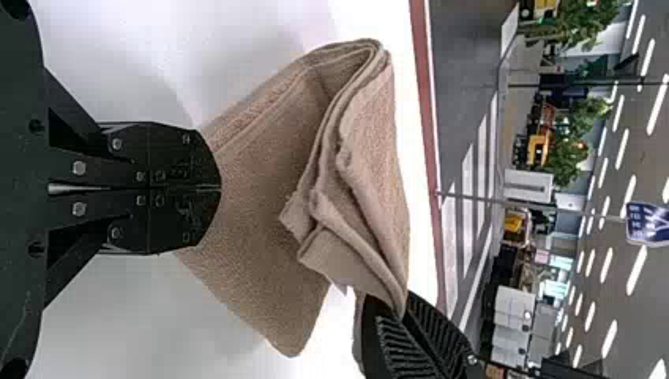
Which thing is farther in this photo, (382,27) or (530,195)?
(530,195)

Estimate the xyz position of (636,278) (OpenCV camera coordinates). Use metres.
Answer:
(5.246, 1.577, 5.878)

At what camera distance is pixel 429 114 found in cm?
321.7

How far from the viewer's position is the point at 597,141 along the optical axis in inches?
450.37

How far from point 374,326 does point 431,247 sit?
514 millimetres

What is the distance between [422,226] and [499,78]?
20.697 feet

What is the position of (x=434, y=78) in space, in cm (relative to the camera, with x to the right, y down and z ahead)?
(95.3, -104.8, 325.1)

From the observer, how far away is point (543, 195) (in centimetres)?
691.0

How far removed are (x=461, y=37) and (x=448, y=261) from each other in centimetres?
273.3

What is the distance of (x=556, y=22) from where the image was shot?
714.6 centimetres

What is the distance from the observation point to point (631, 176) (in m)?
7.826

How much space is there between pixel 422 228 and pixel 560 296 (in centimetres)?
1180.0

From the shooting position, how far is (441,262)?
13.471 ft

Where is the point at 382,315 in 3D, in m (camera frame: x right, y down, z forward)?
(0.025, 0.067, 0.179)

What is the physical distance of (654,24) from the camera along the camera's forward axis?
26.349ft

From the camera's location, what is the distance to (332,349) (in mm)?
414

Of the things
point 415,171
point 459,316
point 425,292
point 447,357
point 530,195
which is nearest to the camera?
point 447,357

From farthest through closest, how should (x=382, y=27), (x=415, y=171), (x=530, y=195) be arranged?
(x=530, y=195) → (x=415, y=171) → (x=382, y=27)

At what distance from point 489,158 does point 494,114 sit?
0.766 metres

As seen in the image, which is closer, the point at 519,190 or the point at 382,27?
the point at 382,27

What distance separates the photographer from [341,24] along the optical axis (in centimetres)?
32.8

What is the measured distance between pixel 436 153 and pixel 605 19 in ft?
21.680

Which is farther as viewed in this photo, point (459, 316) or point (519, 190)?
point (519, 190)
